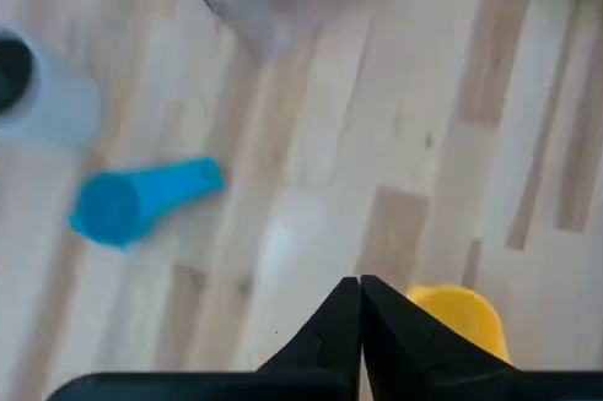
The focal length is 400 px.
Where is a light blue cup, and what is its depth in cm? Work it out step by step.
Location: (127, 198)
Edges: (71, 215), (204, 196)
Size in the image = √((204 − 71)² + (215 − 196)²) = 134 px
Actual size ≈ 11.8 cm
Distance from the camera = focal length × actual size / size in the image = 400 × 11.8 / 134 = 35.2 cm
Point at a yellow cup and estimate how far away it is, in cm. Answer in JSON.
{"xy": [452, 302], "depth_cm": 30.7}
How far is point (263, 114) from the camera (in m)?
0.376
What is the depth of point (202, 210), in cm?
37.8
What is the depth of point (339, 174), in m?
0.363
